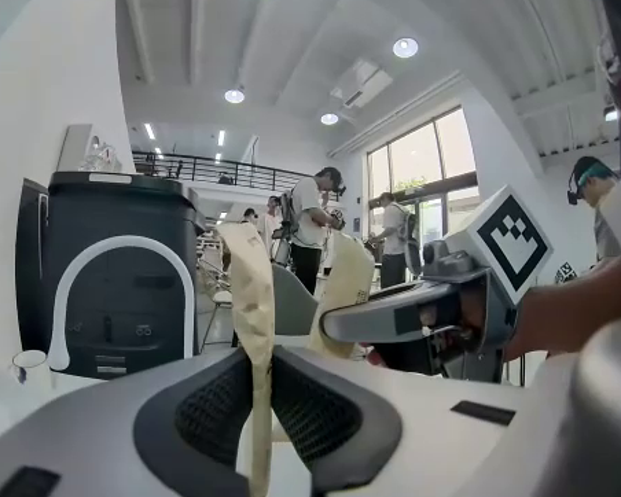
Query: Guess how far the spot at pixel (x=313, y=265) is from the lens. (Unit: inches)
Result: In this image, the depth of the spot at pixel (x=313, y=265) is roughly 73.1 in.
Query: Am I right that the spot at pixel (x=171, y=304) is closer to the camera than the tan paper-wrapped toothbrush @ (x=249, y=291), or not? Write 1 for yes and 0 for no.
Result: 0
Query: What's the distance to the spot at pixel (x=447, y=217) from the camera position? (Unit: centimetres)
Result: The distance from the camera to the spot at pixel (x=447, y=217) is 465.4 cm.
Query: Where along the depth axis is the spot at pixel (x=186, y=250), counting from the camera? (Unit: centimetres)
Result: From the viewpoint of this photo, the spot at pixel (x=186, y=250) is 60.4 cm away.
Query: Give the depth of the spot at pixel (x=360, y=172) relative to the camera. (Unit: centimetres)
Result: The spot at pixel (x=360, y=172) lies at roughly 656.5 cm from the camera.
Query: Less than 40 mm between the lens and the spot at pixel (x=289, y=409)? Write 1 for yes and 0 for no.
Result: 0
